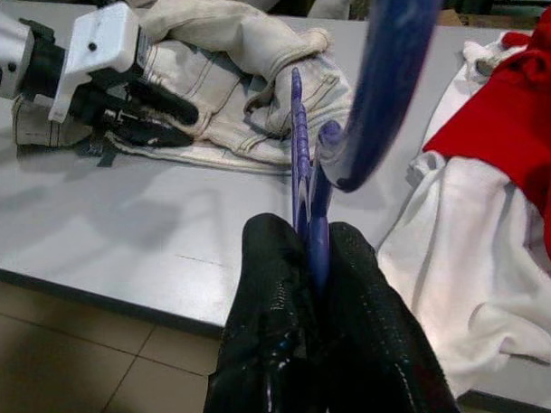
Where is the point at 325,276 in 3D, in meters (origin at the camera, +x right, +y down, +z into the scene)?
(0.010, 0.014, 0.074)

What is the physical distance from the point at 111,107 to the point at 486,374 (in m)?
0.294

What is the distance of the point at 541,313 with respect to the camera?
0.567ft

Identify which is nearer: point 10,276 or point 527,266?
point 527,266

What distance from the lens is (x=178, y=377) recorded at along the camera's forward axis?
865 mm

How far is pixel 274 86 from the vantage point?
31.1 cm

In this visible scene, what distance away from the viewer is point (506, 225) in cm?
20.6

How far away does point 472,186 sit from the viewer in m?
0.218

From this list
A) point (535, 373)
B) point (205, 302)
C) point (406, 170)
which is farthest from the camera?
point (406, 170)

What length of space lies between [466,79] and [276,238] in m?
0.434

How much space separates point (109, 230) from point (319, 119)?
174 mm

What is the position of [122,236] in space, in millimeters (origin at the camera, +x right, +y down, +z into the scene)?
(-109, 21, 260)

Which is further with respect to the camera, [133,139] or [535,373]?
[133,139]

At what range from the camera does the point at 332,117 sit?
27.1 centimetres

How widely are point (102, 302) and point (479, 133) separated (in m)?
0.281

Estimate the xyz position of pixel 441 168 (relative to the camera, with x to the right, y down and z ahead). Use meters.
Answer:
(0.114, -0.026, 0.252)

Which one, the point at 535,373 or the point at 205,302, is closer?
the point at 535,373

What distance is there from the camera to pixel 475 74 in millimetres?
420

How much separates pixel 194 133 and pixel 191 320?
0.583 feet

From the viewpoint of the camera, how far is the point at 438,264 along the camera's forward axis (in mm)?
194

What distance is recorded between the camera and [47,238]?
26.1 centimetres

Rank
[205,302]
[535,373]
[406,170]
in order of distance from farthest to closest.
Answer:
1. [406,170]
2. [205,302]
3. [535,373]

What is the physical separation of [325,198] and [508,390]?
155 mm
